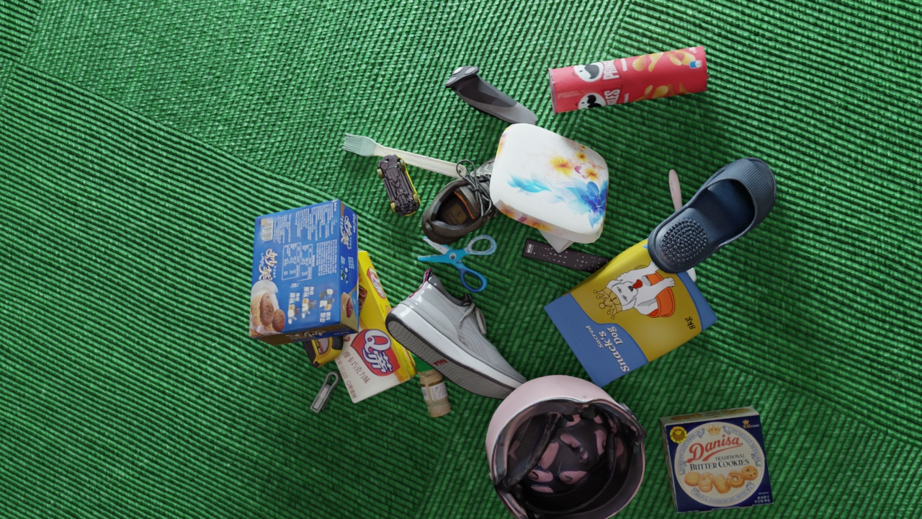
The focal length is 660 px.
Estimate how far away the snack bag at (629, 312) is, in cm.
100.9
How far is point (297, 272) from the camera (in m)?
1.006
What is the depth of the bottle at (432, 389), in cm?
109.6
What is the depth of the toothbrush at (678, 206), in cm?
103.8
